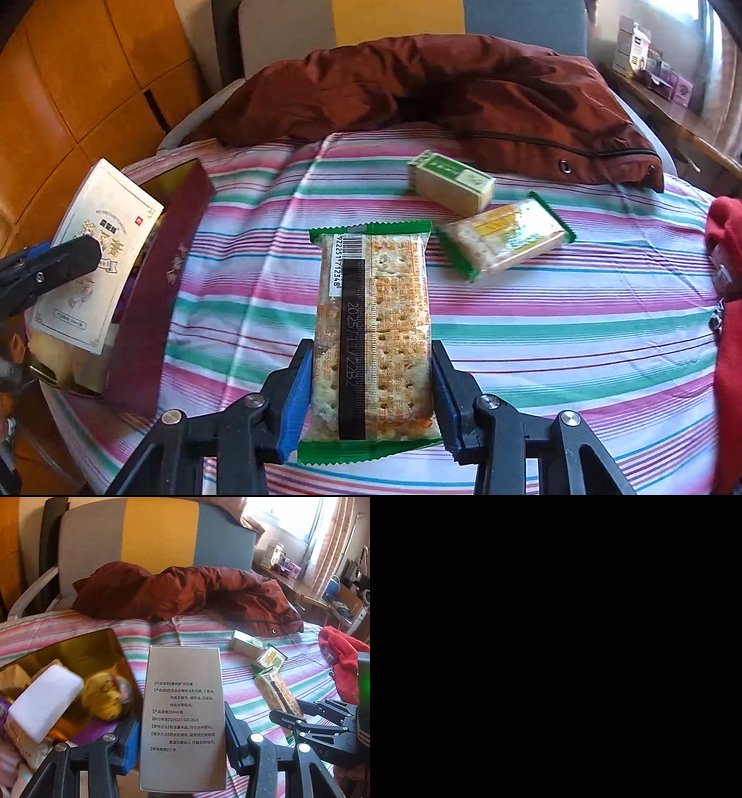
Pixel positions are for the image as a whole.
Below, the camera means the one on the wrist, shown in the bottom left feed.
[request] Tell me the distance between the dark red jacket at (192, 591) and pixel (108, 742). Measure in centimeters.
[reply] approx. 34.3 centimeters
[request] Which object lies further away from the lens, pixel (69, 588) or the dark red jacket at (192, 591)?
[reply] pixel (69, 588)
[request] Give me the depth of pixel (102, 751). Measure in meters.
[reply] approx. 0.059 meters
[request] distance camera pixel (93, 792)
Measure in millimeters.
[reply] approx. 36 millimeters
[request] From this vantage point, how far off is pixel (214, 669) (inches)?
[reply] approx. 4.4 inches
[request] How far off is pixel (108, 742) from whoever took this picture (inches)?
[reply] approx. 2.6 inches
